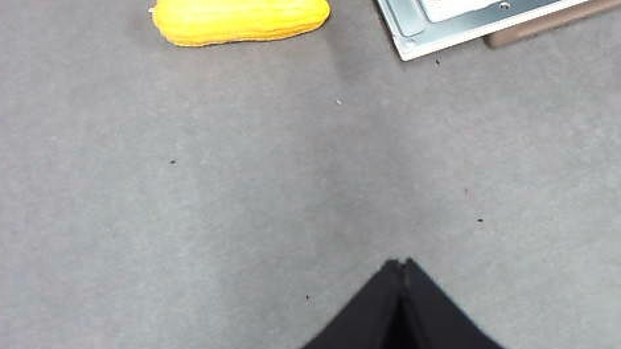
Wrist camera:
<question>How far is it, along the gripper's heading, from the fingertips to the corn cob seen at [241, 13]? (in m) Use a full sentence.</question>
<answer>Ignoring sideways offset, the corn cob seen at [241, 13] is ahead of the fingertips along the gripper's pointing direction by 0.368 m.</answer>
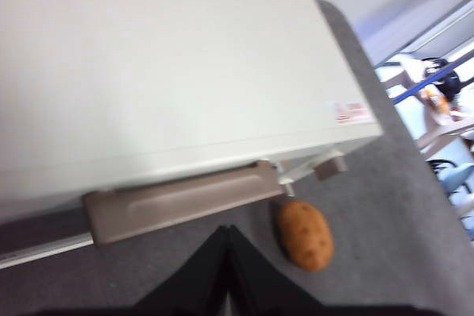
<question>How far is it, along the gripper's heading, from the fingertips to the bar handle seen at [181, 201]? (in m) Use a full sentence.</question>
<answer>Ignoring sideways offset, the bar handle seen at [181, 201] is ahead of the fingertips along the gripper's pointing direction by 0.084 m.</answer>
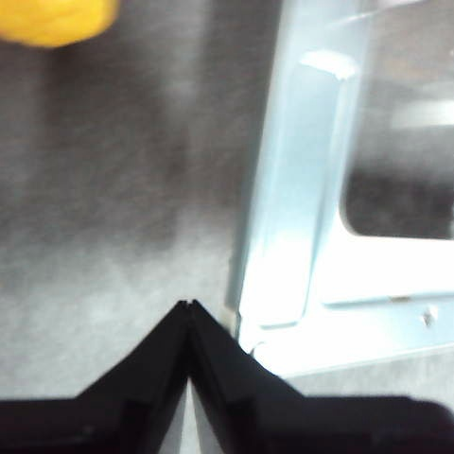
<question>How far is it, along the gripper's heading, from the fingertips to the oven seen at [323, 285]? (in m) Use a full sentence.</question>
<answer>Ignoring sideways offset, the oven seen at [323, 285] is ahead of the fingertips along the gripper's pointing direction by 0.022 m.</answer>
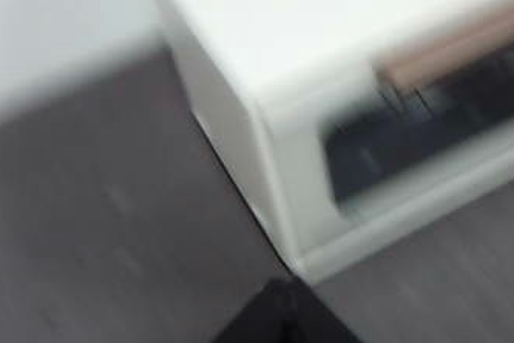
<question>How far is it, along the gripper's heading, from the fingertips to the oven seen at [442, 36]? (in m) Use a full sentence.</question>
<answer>Ignoring sideways offset, the oven seen at [442, 36] is ahead of the fingertips along the gripper's pointing direction by 0.315 m.</answer>
